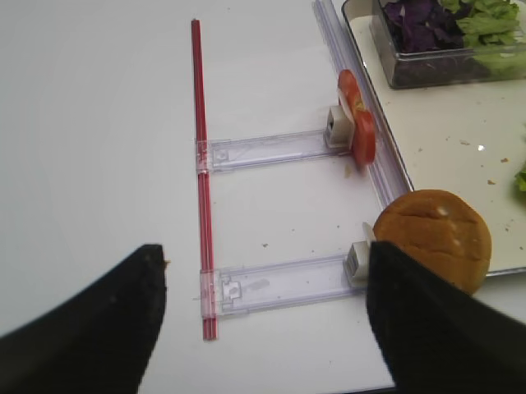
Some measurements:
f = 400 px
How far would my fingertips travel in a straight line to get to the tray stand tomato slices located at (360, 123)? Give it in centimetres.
25.4
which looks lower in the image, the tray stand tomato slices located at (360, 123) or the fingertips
the fingertips
